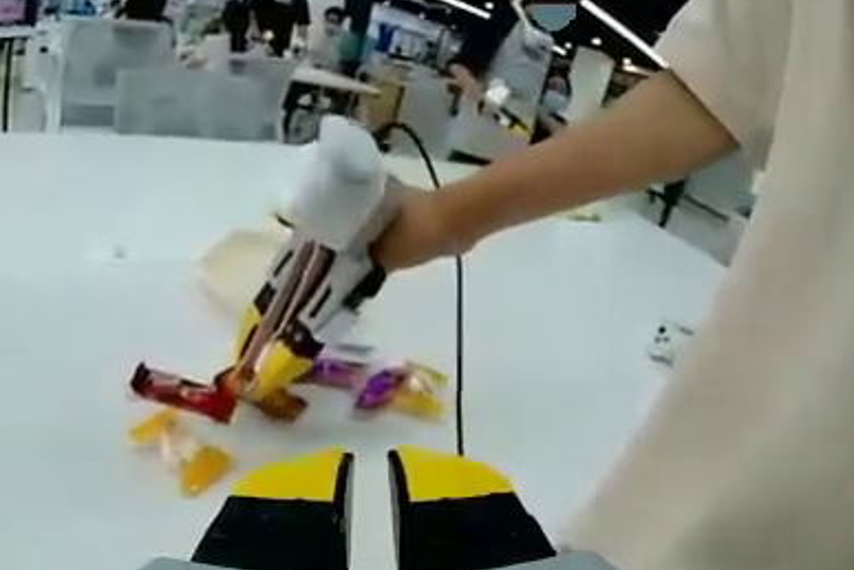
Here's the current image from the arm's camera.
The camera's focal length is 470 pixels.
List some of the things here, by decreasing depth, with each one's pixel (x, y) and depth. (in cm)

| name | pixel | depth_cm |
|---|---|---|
| white office chair | [274, 76] | 242.8 |
| white office chair | [93, 51] | 163.0 |
| white office chair | [168, 102] | 113.8 |
| purple candy packet | [332, 372] | 45.6 |
| purple candy packet | [378, 389] | 43.7 |
| red candy bar | [217, 403] | 37.7 |

